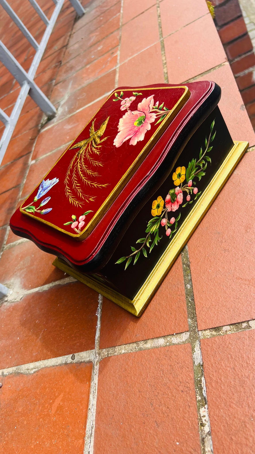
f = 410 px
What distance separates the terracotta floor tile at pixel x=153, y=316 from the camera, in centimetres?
61.2 centimetres.
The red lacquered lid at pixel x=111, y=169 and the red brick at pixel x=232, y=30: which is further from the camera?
The red brick.
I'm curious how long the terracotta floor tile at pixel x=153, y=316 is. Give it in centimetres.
14.5 centimetres.
